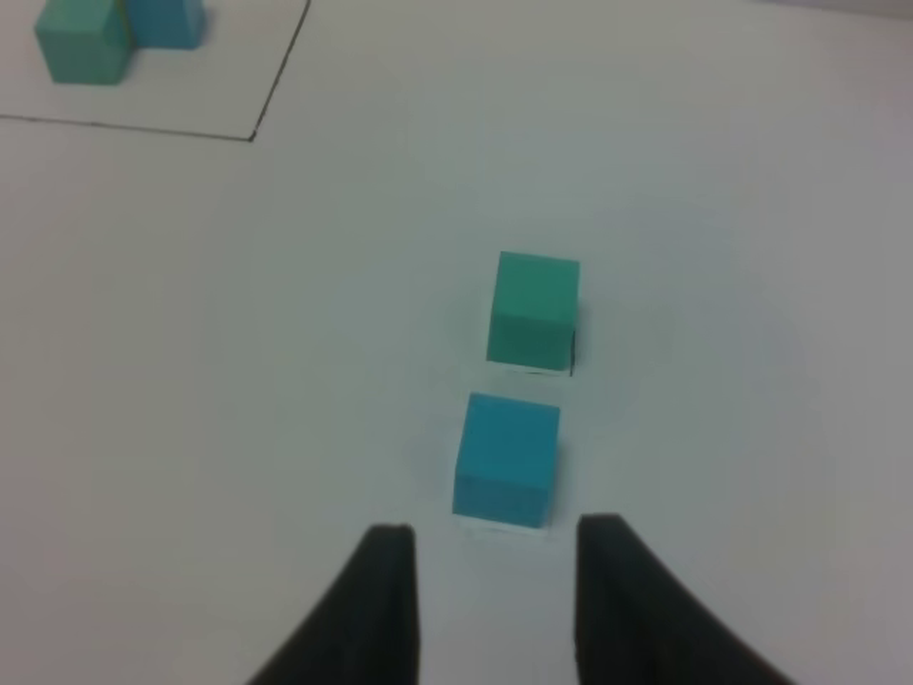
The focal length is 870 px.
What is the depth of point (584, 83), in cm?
59.7
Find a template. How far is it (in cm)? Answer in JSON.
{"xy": [101, 34], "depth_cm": 55.0}
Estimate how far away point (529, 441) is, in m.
0.369
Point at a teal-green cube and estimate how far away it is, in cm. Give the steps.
Pixel: (534, 308)
Opposite edges: (528, 366), (542, 257)
Span in the image = sqrt((542 - 528)^2 + (366 - 257)^2) = 110 px
Physical span: about 5.5 cm
Depth = focal length * physical span / span in the image = 870 * 5.5 / 110 = 43.5 cm
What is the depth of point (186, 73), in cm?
58.3
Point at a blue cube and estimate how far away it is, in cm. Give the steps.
Pixel: (507, 458)
Opposite edges: (497, 521), (517, 402)
Span in the image = sqrt((517 - 497)^2 + (521 - 402)^2) = 121 px
Physical span: about 5.4 cm
Depth = focal length * physical span / span in the image = 870 * 5.4 / 121 = 38.8 cm
